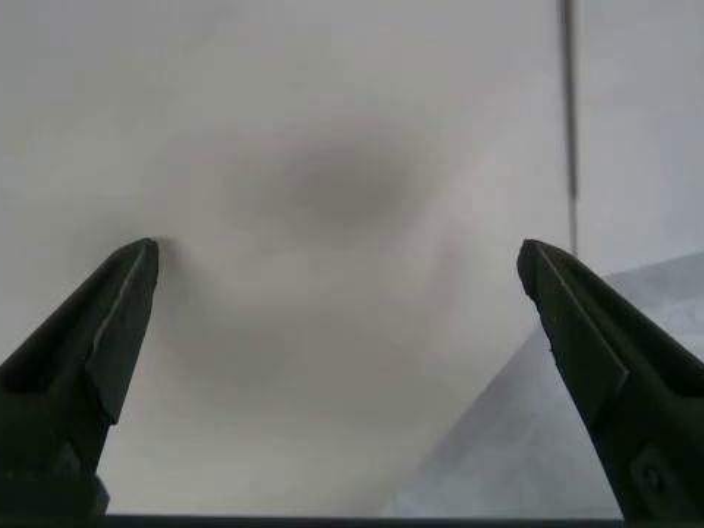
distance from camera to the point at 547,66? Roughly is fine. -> ~22 centimeters
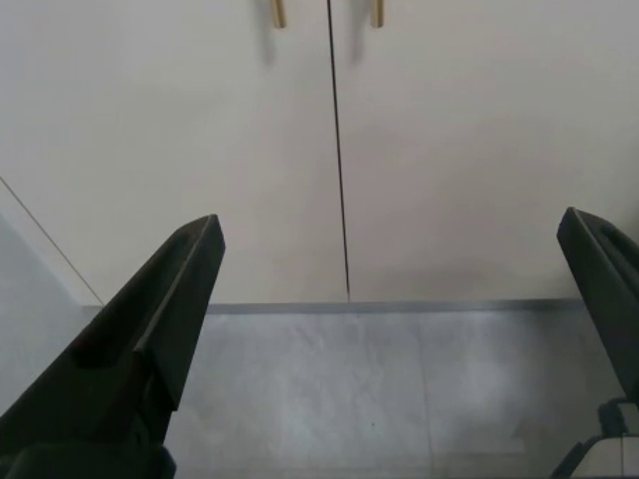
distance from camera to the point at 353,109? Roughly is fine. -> ~44 centimeters
